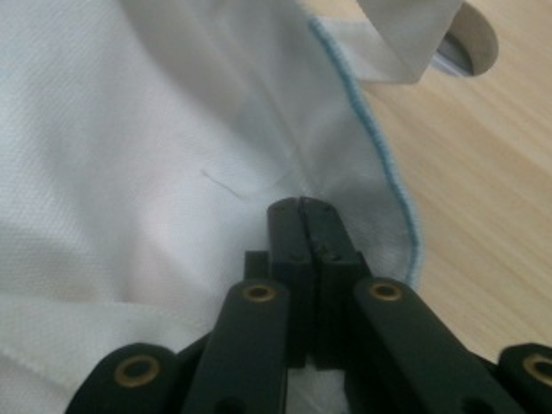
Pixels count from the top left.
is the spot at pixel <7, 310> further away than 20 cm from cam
No

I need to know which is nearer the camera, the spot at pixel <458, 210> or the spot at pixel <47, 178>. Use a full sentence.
Looking at the spot at pixel <458, 210> and the spot at pixel <47, 178>, the camera sits closer to the spot at pixel <47, 178>.

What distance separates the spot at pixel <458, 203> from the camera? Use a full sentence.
The depth of the spot at pixel <458, 203> is 15.5 cm.

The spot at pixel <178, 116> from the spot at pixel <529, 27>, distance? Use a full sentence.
The straight-line distance between the spot at pixel <178, 116> and the spot at pixel <529, 27> is 17.9 cm.

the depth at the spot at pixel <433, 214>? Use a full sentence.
The distance between the lens and the spot at pixel <433, 214> is 15.1 cm.

